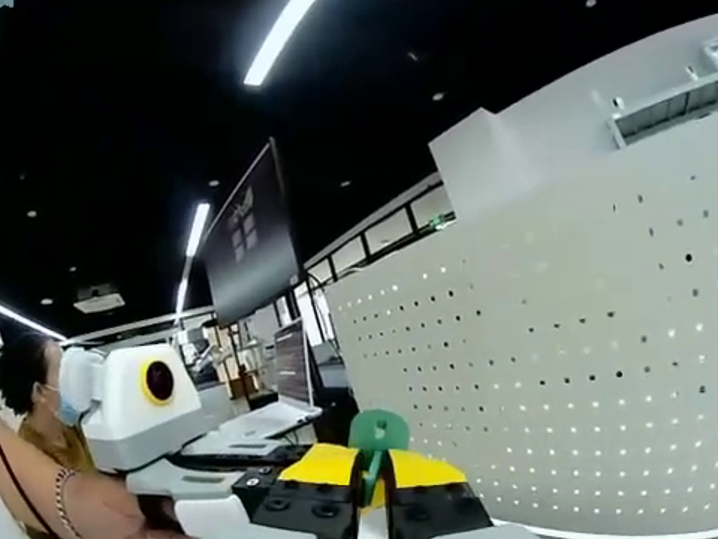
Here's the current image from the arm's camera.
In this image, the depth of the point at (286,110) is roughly 7.7 feet.
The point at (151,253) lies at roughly 11.9 feet from the camera.
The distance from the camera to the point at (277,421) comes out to 2.5 feet.
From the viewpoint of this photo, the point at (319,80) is 7.0 feet away.
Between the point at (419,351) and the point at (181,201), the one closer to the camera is the point at (419,351).
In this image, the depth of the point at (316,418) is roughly 2.4 feet.
